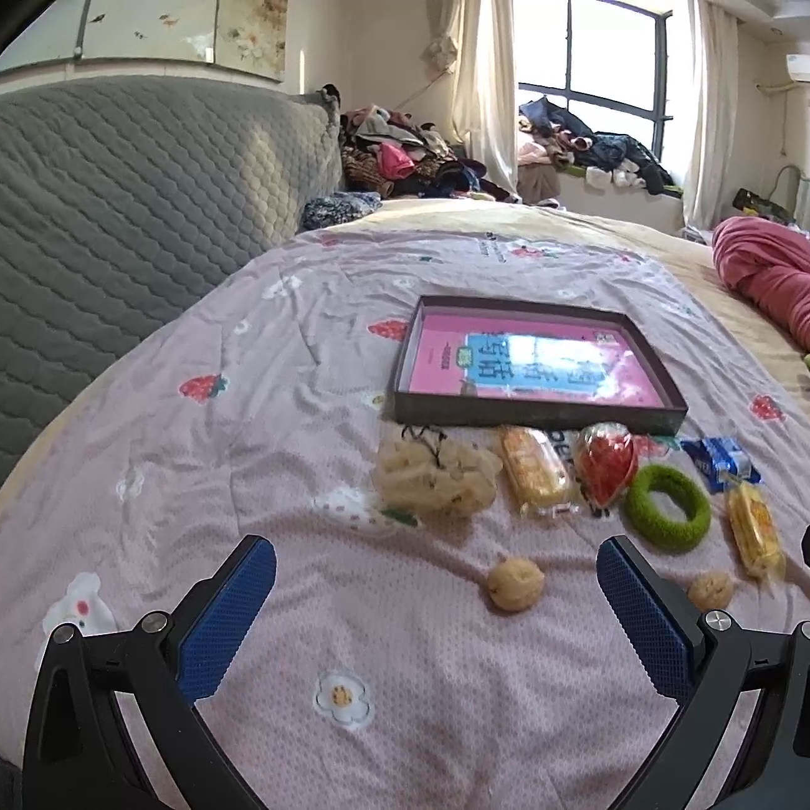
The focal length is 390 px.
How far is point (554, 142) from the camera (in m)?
2.149
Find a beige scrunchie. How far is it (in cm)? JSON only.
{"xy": [437, 477], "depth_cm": 22.7}
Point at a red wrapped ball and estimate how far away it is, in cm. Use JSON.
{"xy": [605, 465], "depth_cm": 26.5}
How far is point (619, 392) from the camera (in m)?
0.403
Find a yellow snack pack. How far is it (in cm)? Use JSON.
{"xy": [533, 477], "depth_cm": 27.7}
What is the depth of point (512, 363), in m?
0.441
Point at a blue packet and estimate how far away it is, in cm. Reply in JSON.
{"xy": [720, 458], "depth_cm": 29.4}
